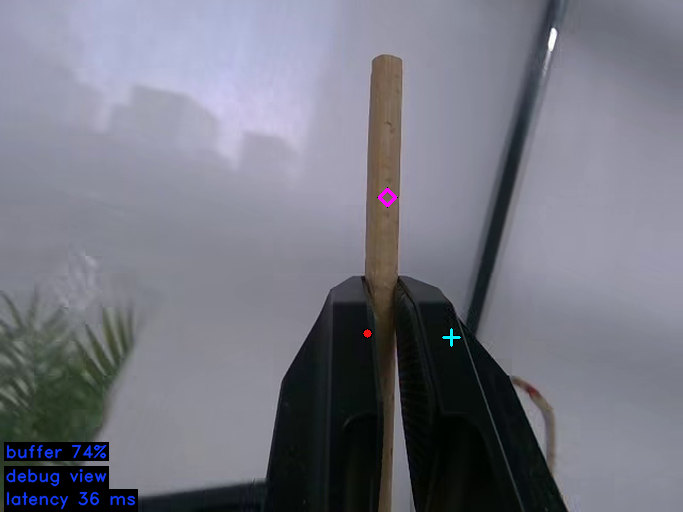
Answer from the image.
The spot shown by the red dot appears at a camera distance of 7.2 centimetres.
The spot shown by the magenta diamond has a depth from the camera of 10.1 centimetres.
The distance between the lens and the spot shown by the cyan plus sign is 7.3 centimetres.
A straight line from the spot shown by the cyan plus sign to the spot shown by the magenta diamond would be 4.1 centimetres long.
